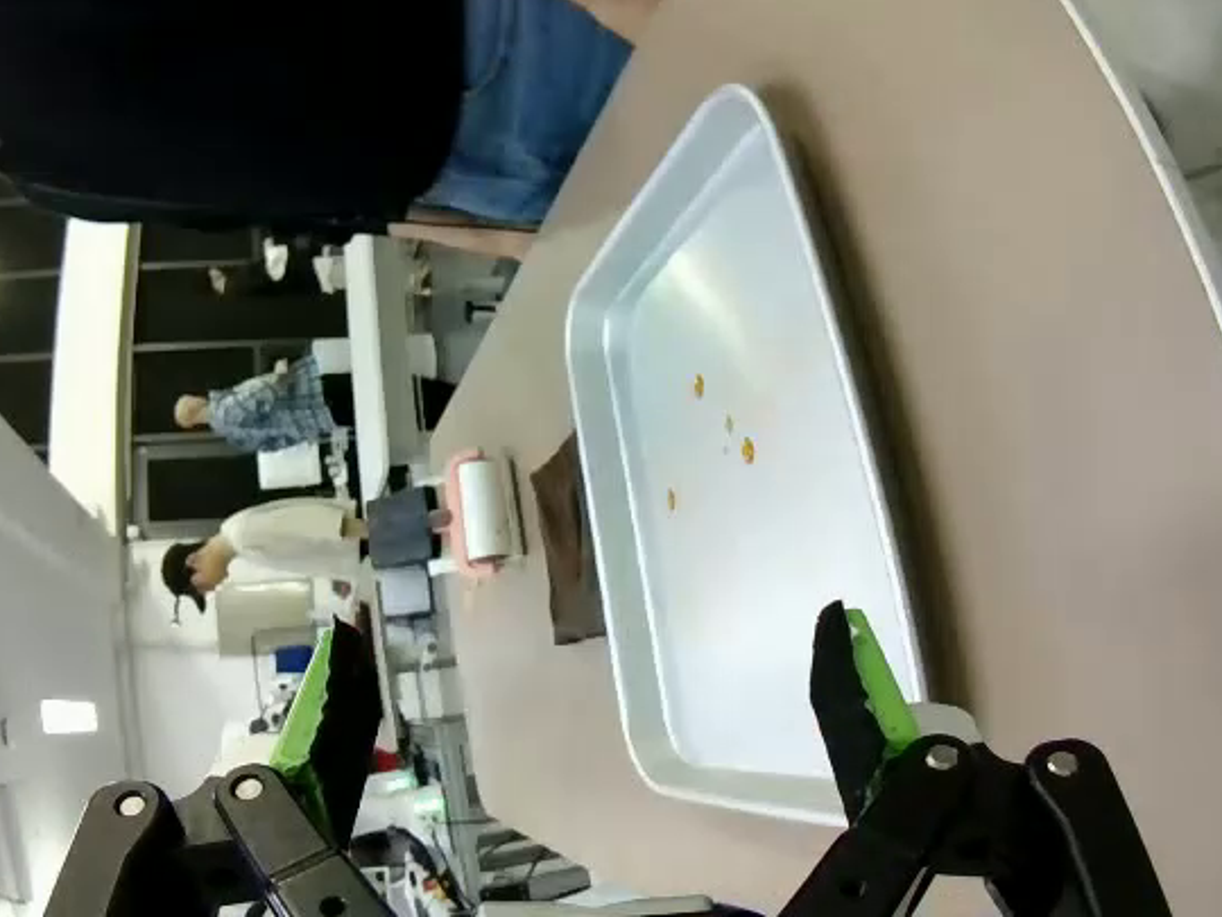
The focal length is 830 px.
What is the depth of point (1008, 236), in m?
0.260
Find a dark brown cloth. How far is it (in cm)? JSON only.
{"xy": [575, 610], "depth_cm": 67.5}
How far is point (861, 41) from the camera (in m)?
0.325
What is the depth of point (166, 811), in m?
0.090
